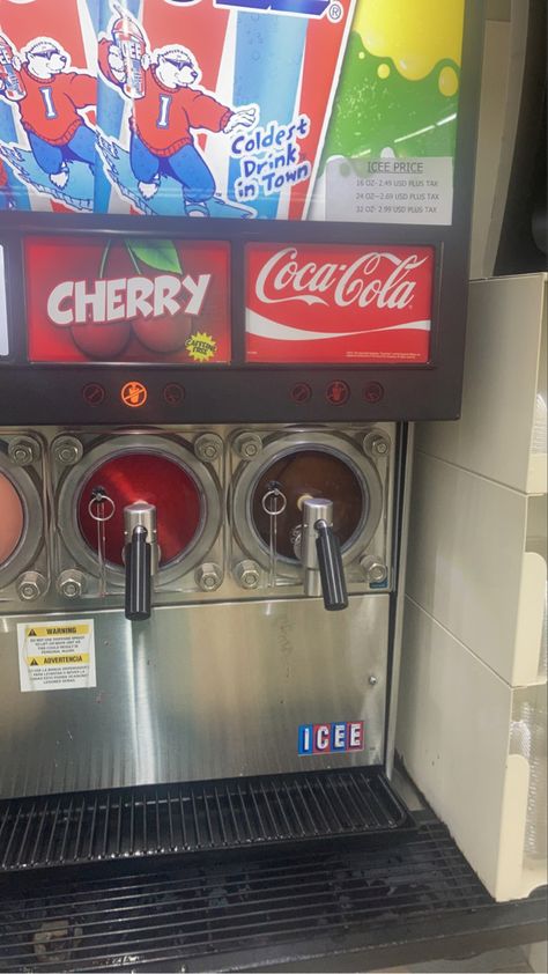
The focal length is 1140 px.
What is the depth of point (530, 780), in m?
1.256
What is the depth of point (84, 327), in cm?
115.9
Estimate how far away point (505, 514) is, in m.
1.223
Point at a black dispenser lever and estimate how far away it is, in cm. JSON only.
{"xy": [139, 558], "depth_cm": 119.9}
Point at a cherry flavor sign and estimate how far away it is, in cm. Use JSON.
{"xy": [127, 300], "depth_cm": 115.9}
